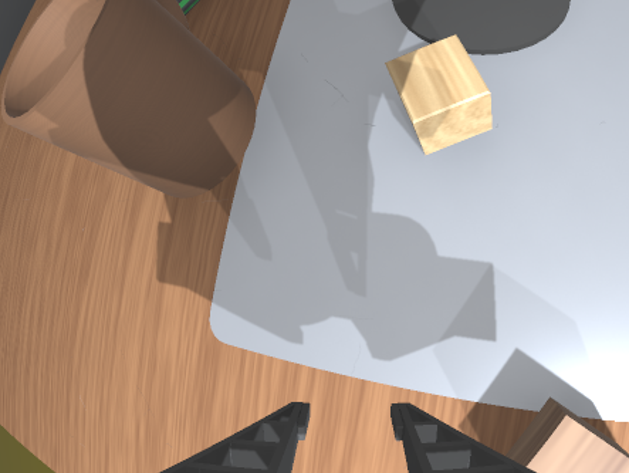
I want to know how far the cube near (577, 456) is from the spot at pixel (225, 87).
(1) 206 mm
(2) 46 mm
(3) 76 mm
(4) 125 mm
1
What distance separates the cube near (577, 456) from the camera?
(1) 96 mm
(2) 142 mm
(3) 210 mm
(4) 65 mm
1
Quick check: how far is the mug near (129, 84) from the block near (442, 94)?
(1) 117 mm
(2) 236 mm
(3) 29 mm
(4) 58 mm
1
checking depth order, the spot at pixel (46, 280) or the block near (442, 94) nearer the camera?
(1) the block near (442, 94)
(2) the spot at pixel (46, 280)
1
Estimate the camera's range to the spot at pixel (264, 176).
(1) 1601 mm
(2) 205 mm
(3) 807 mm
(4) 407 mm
2
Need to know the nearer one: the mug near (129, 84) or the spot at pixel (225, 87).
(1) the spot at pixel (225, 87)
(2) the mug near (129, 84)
2
